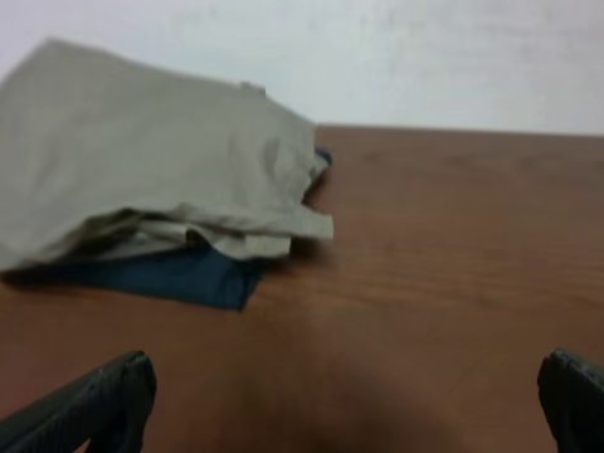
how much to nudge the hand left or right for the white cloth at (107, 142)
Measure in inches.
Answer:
In the left-right direction, the white cloth at (107, 142) is displaced from the claw by 7.5 inches to the left.
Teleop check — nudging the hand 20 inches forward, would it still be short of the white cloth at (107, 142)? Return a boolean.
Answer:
false
